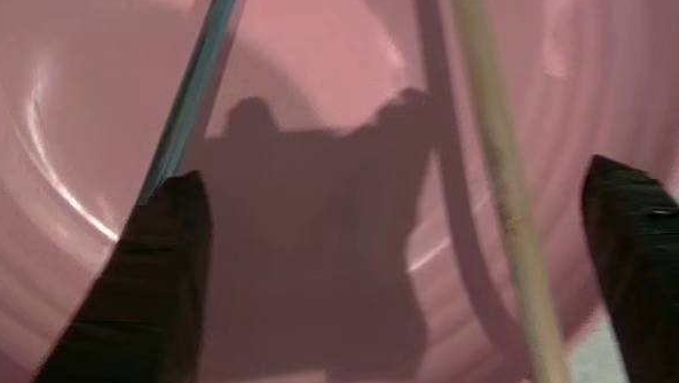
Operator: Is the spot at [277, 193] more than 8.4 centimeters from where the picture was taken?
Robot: Yes
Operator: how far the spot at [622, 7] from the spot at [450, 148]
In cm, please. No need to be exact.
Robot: Close to 6 centimeters.
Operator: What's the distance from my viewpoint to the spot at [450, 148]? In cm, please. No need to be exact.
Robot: 20 centimeters, roughly.
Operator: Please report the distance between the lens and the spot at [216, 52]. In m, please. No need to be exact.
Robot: 0.19 meters, roughly.
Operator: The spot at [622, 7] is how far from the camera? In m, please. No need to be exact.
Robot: The camera is 0.19 meters from the spot at [622, 7].
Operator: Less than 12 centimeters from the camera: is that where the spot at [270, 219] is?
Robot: No
